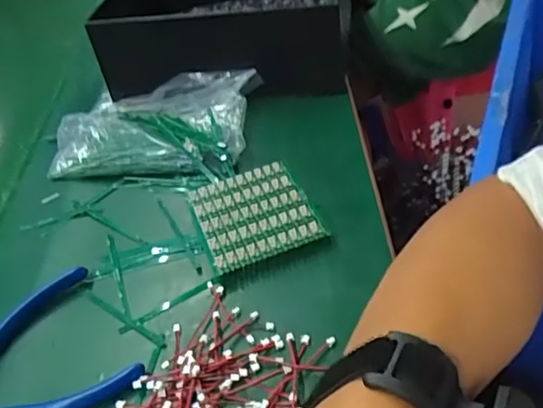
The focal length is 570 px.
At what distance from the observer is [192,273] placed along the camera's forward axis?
15.41 inches

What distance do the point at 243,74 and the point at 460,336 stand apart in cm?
32.8

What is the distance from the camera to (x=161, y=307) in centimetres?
36.8

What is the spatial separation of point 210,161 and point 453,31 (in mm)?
712

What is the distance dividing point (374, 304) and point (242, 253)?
0.11 meters

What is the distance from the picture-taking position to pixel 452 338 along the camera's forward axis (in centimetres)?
27.2

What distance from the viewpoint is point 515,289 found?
0.29 m

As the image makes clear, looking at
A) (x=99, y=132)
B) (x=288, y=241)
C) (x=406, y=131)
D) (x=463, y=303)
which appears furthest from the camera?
(x=406, y=131)

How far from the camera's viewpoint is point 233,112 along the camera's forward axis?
1.650ft

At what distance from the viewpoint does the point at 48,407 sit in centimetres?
31.8

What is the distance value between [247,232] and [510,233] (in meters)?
0.17

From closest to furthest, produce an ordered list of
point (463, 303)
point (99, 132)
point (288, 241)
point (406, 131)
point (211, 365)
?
point (463, 303), point (211, 365), point (288, 241), point (99, 132), point (406, 131)

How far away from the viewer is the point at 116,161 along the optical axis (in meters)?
0.49

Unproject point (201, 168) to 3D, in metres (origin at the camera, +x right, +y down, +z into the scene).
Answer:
(-0.057, -0.028, 0.461)

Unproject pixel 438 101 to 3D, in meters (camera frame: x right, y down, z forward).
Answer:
(0.353, -0.216, 1.207)

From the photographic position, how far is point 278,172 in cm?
43.4

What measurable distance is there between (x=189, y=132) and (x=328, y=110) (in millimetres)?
135

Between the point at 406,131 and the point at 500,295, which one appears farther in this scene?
the point at 406,131

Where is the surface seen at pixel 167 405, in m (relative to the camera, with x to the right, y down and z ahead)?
(-0.056, 0.108, 0.307)

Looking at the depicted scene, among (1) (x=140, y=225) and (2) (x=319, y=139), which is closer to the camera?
(1) (x=140, y=225)

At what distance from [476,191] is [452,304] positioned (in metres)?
0.09

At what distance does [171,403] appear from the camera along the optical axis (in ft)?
1.01
